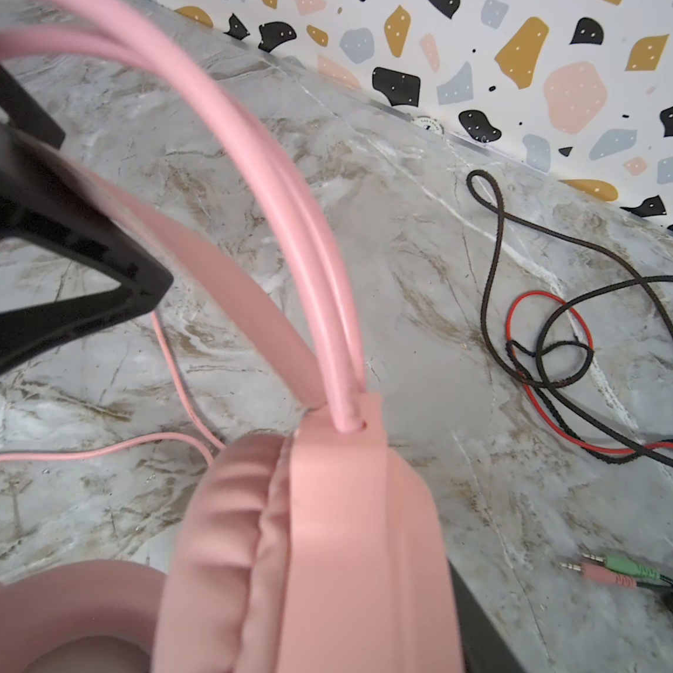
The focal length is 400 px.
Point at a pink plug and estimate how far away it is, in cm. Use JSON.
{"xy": [598, 573], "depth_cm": 25.6}
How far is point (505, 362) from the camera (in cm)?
31.3
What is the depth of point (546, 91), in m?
0.38
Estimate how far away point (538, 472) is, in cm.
28.4
